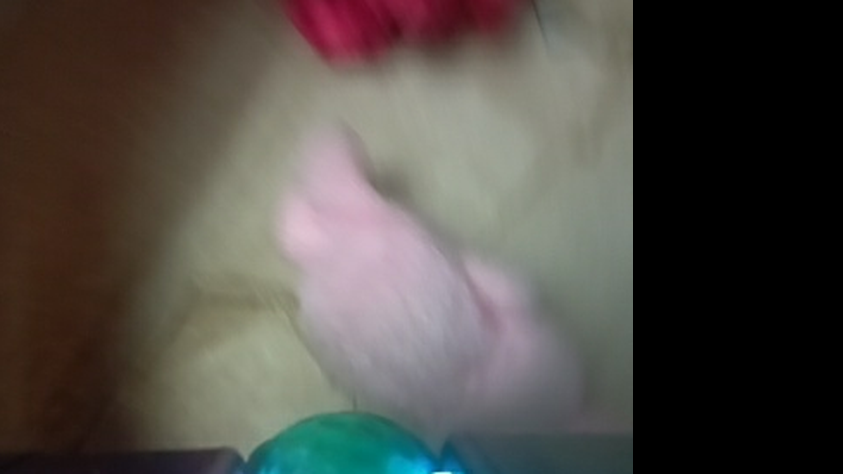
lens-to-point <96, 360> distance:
16.6 centimeters
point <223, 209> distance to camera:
17.0 centimeters
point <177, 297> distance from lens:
17.1 centimeters
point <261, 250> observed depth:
16.7 centimeters
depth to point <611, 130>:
14.3 centimeters
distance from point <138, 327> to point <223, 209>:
4.4 centimeters
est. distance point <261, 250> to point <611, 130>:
9.9 centimeters
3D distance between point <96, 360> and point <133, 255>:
3.3 centimeters
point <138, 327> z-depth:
17.0 centimeters
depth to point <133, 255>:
16.7 centimeters
